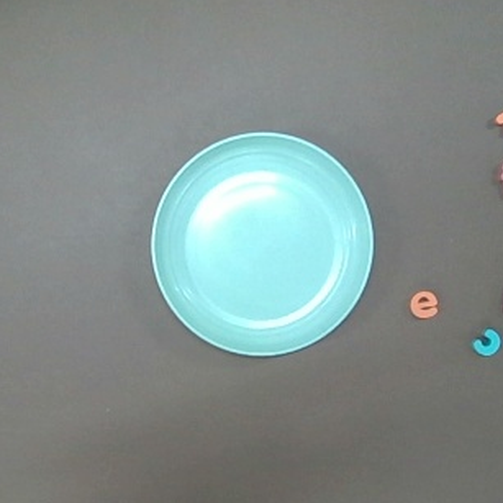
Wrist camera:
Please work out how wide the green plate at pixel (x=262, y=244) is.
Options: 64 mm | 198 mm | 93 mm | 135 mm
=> 198 mm
